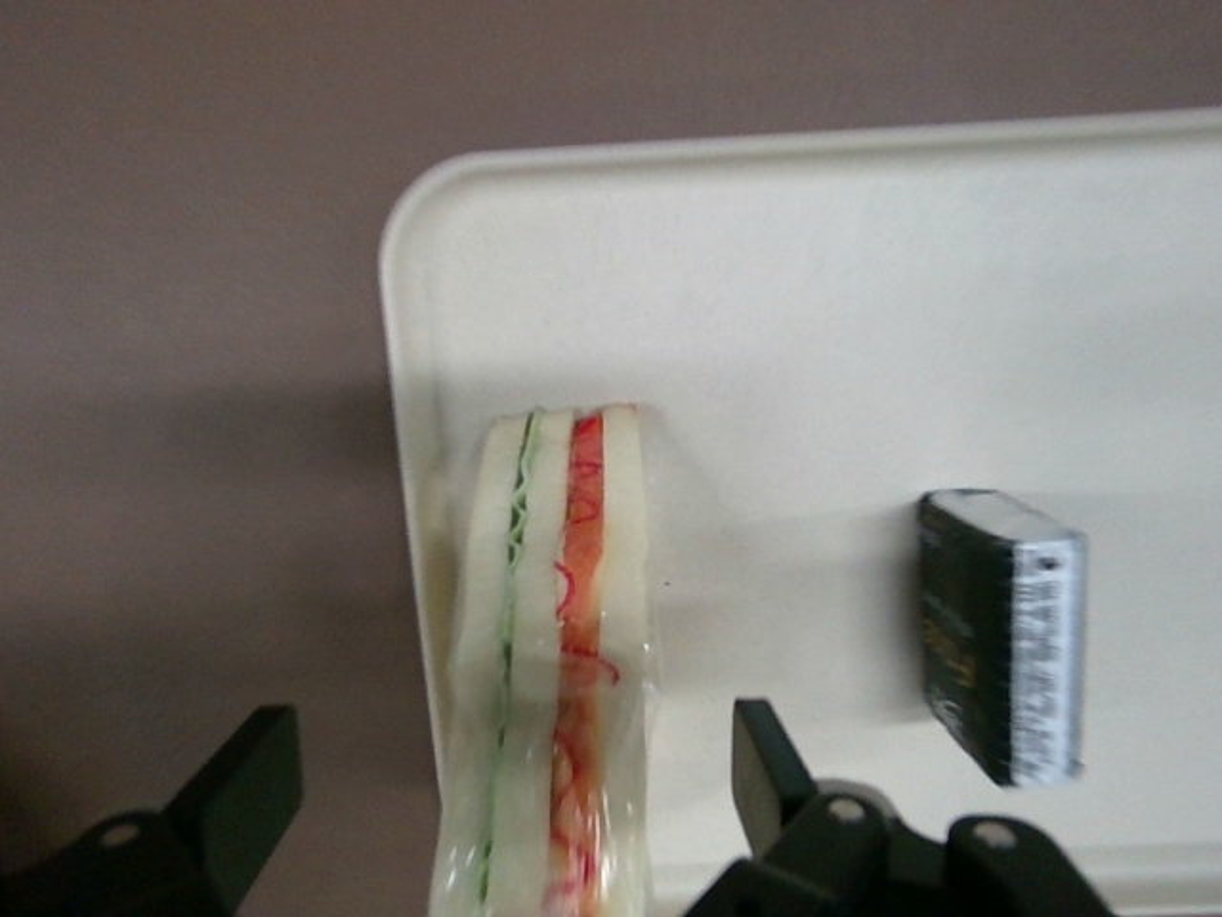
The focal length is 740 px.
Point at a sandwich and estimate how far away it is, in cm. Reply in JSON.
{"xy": [552, 669], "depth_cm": 18.4}
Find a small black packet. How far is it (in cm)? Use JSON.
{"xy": [1003, 635], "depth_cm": 19.5}
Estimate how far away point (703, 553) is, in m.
0.25
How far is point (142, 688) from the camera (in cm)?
26.2
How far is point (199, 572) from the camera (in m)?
0.25
